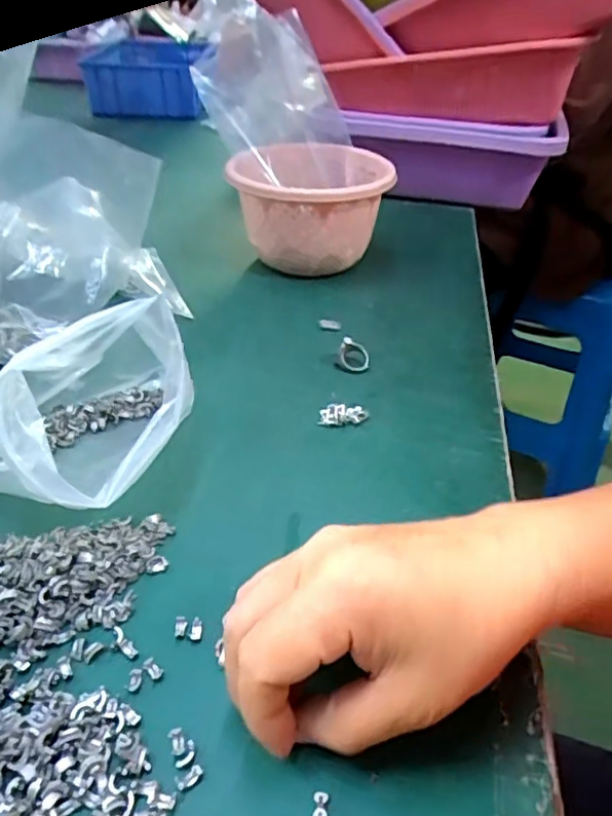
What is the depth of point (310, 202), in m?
0.510
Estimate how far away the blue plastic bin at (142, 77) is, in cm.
111.6
